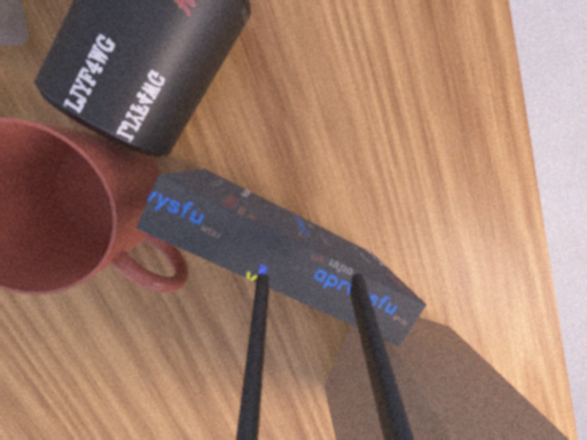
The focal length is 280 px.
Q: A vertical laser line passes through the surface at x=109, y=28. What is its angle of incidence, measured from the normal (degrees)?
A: 0
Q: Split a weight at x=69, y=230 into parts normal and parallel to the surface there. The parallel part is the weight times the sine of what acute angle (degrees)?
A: 84
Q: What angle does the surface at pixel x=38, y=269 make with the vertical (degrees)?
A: 1
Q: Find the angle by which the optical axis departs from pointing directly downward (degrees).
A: 13
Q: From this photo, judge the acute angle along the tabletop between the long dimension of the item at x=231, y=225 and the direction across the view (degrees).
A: 28
